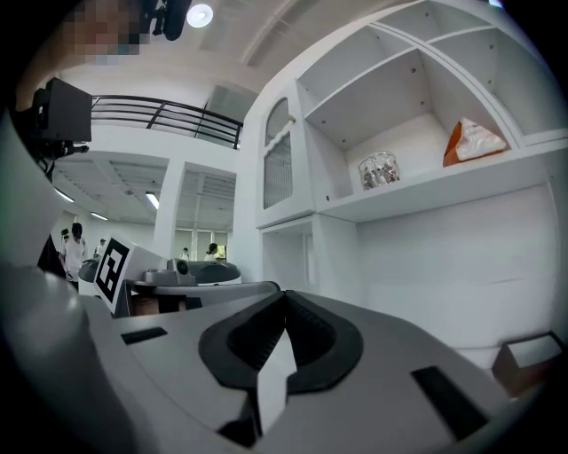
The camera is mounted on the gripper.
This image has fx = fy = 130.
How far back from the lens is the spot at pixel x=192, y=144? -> ~1.56 m
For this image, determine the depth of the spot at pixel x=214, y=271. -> ~0.92 m
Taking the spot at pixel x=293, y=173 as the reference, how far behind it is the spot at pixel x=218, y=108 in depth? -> ~1.96 m
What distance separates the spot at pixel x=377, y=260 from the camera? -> ~0.40 m
